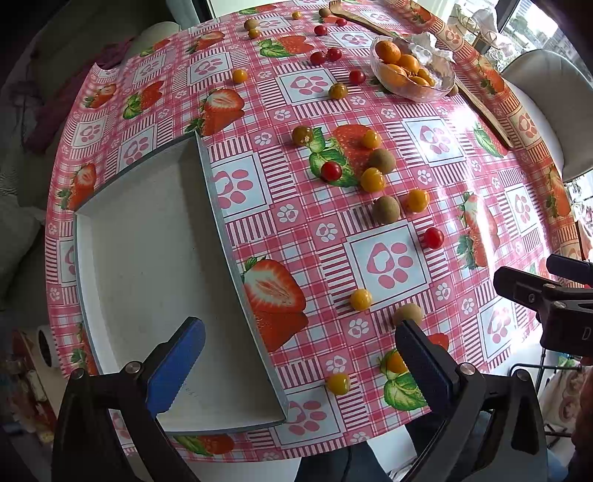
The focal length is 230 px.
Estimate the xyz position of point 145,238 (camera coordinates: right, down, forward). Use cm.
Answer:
(-17.2, -1.6, 21.5)

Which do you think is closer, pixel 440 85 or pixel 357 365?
pixel 357 365

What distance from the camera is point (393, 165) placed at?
0.20 metres

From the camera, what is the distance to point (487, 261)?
7.96 inches

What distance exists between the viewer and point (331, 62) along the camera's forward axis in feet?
0.82

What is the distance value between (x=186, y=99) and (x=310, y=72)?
0.18 meters

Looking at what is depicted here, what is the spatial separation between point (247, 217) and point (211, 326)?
112 millimetres

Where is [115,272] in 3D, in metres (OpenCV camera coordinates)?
(-0.220, 0.023, 0.211)

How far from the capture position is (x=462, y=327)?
194 millimetres

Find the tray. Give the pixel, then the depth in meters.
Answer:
(148, 241), 0.214 meters

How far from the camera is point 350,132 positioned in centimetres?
22.9

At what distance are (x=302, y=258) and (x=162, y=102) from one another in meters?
0.32

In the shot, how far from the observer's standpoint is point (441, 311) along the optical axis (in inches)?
7.80

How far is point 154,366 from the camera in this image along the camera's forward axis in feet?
0.21

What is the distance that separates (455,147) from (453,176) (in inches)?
1.96

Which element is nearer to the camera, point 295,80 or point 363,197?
point 363,197

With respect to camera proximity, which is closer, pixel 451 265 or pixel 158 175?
pixel 451 265

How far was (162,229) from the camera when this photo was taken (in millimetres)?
215
